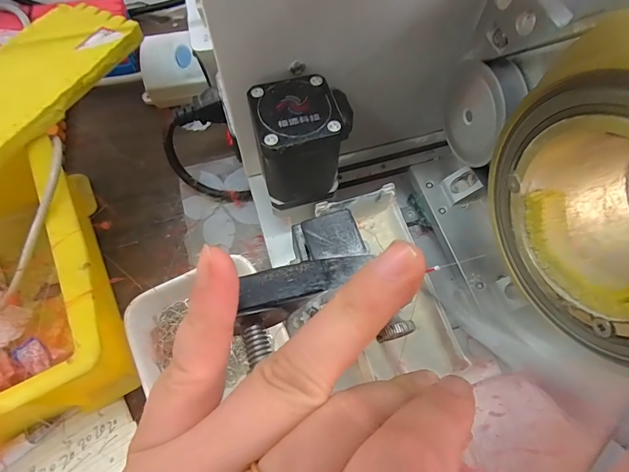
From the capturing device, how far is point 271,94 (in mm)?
187

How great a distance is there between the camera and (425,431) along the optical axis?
0.269 ft

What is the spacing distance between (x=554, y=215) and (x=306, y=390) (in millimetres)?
115

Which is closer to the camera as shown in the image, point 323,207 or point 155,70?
point 323,207

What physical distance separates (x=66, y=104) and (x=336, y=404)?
0.771ft

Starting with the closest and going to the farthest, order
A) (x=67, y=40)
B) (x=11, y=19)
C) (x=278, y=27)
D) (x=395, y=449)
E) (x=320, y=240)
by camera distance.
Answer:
(x=395, y=449) < (x=320, y=240) < (x=278, y=27) < (x=67, y=40) < (x=11, y=19)

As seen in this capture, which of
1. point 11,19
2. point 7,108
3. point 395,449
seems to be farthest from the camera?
point 11,19

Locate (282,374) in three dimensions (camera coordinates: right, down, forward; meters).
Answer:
(-0.008, 0.035, 0.094)

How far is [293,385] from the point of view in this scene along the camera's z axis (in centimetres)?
9.2

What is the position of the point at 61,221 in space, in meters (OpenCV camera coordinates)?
(-0.133, -0.008, 0.195)

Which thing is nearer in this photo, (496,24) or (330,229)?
(330,229)

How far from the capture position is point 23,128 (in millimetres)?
209

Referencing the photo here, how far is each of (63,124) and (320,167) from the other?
248 millimetres

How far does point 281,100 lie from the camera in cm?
18.5

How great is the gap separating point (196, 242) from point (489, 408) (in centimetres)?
22.1

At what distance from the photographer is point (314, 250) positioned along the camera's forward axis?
13.6 centimetres

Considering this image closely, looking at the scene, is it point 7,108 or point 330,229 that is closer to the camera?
point 330,229

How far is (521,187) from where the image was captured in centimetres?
14.1

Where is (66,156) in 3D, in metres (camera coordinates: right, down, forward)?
(-0.203, -0.065, 0.304)

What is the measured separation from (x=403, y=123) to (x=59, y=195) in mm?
222

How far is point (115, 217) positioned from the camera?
0.280 meters

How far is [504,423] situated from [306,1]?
0.254m

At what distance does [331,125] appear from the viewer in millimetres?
180
